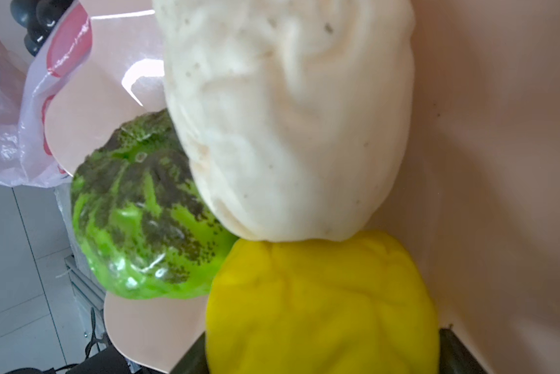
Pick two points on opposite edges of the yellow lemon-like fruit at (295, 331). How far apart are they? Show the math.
Real size: about 5.2 cm
Edges: (206, 331), (437, 331)
Size in the image = 437 - 206 = 231 px
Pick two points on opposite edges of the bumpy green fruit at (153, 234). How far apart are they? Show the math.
Real size: about 5.5 cm
Edges: (104, 145), (188, 297)
Size in the image = sqrt((188 - 104)^2 + (297 - 145)^2) = 174 px
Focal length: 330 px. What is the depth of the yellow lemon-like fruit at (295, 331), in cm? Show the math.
Distance from the camera = focal length * real size / size in the image = 330 * 5.2 / 231 = 7.4 cm
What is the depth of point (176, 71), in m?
0.07
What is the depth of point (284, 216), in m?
0.07
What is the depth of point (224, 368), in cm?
7.0
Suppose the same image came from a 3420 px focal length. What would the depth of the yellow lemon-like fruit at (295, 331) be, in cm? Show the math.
Distance from the camera = focal length * real size / size in the image = 3420 * 5.2 / 231 = 77.0 cm
